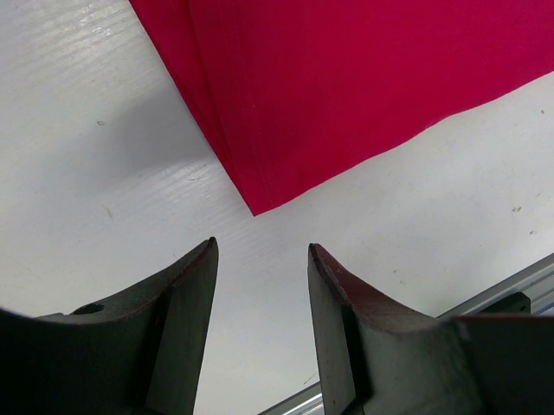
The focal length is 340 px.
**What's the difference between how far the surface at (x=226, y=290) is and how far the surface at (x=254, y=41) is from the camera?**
3 inches

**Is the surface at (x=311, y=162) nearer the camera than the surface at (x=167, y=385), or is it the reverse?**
the surface at (x=167, y=385)

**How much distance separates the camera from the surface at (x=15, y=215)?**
7 inches

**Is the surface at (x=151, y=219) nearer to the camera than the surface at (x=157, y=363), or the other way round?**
the surface at (x=157, y=363)

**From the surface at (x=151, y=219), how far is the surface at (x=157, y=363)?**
6 inches

